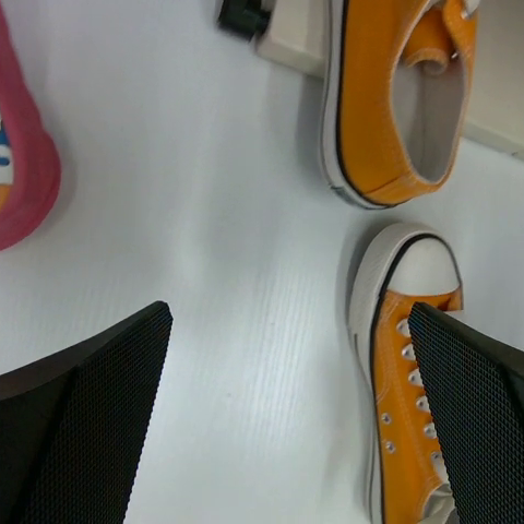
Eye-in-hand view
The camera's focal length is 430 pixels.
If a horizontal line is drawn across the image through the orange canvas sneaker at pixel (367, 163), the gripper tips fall below it.
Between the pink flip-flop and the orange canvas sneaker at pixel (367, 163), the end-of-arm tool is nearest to the orange canvas sneaker.
